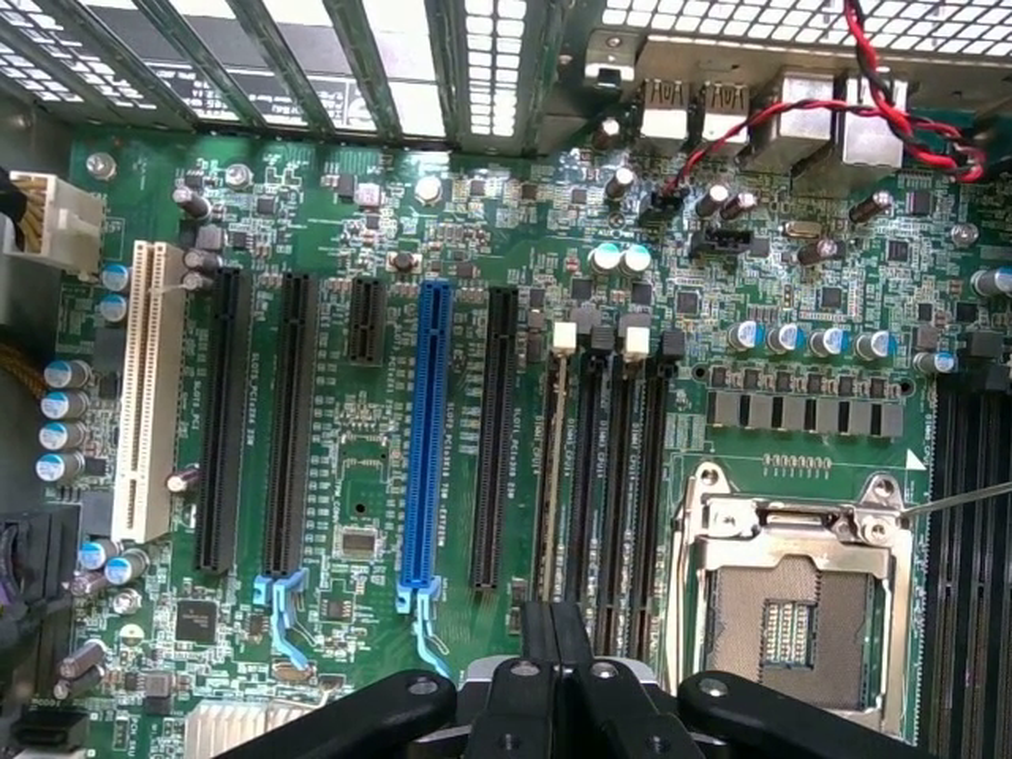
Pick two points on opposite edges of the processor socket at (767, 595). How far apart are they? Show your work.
True size ≈ 7.8 cm
Endpoints: (669, 590), (909, 604)
Apparent size = √((909 − 669)² + (604 − 590)²) = 240 px
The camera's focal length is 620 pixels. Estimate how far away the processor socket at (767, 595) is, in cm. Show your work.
Depth = focal length × true size ÷ apparent size = 620 × 7.8 ÷ 240 = 20.1 cm
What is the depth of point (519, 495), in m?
0.19
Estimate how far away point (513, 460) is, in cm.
19.4
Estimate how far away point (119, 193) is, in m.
0.19
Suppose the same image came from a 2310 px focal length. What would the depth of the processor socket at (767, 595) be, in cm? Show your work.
Depth = focal length × true size ÷ apparent size = 2310 × 7.8 ÷ 240 = 75.1 cm
